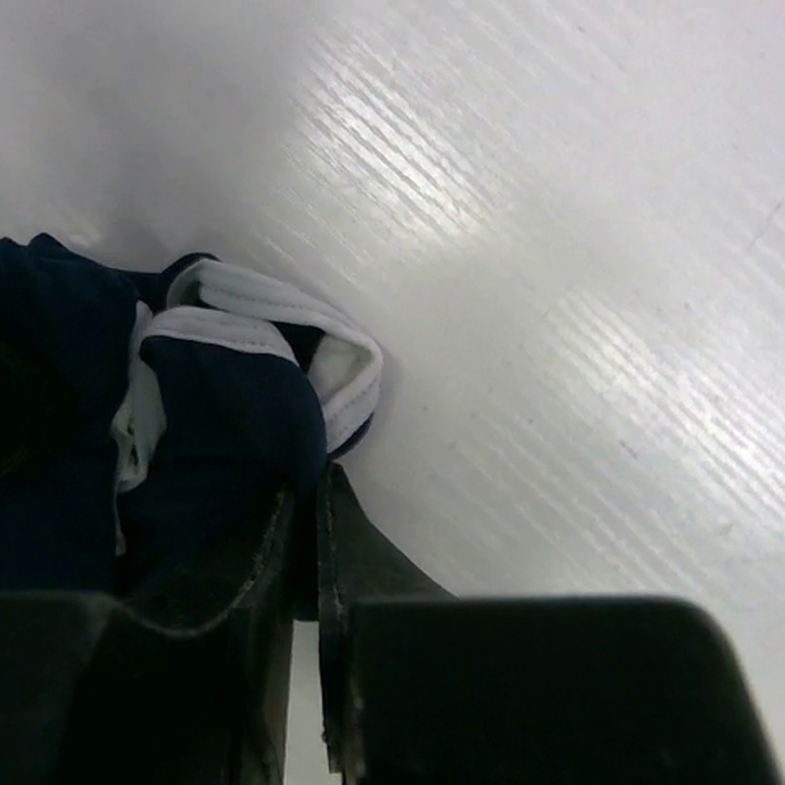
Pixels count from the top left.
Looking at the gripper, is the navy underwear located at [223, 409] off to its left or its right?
Left.
